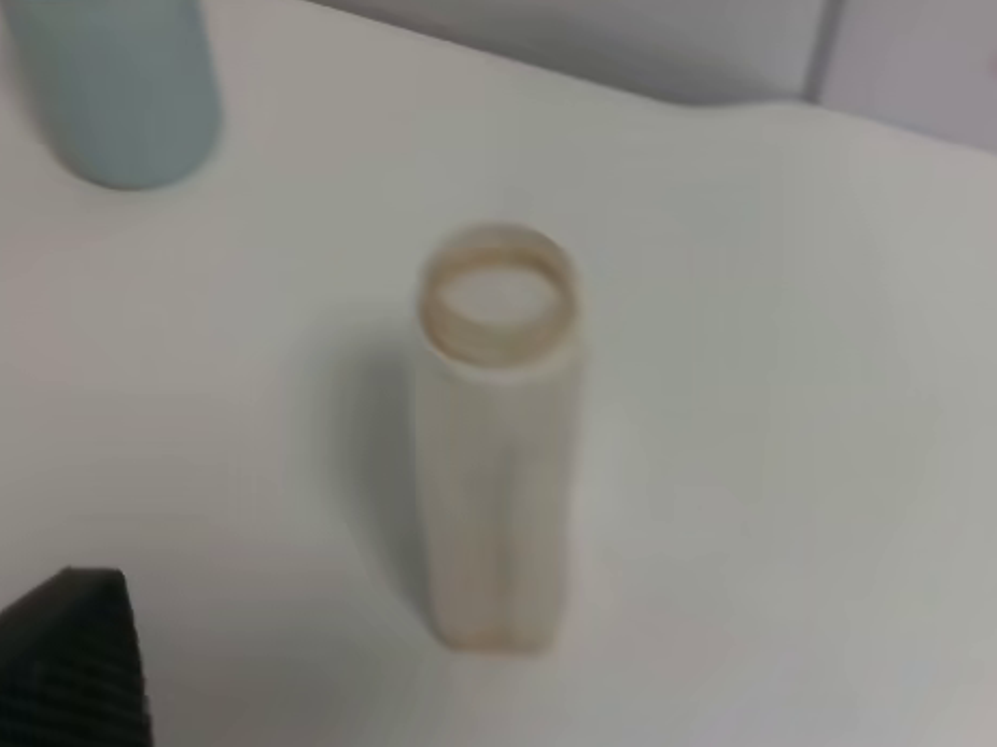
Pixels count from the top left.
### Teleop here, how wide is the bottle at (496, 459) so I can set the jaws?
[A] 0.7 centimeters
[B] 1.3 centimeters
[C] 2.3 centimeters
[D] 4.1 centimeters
D

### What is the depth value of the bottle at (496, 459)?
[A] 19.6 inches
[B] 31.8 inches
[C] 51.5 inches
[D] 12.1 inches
D

